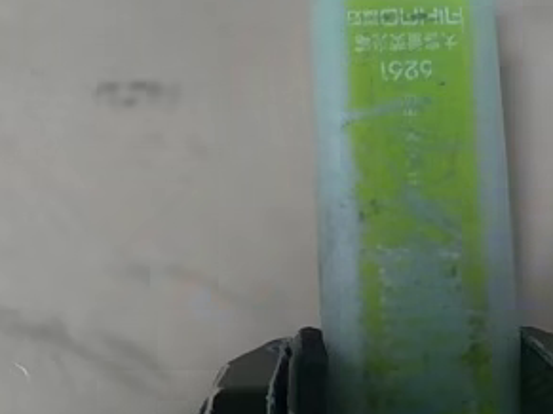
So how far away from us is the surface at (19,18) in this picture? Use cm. 12.7
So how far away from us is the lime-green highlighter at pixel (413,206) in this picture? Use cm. 9.3
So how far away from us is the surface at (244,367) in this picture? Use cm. 8.1
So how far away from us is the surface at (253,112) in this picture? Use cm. 12.1
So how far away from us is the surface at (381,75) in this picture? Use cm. 9.9
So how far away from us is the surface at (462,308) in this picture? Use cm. 8.8
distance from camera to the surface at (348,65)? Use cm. 10.0
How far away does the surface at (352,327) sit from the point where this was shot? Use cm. 8.9
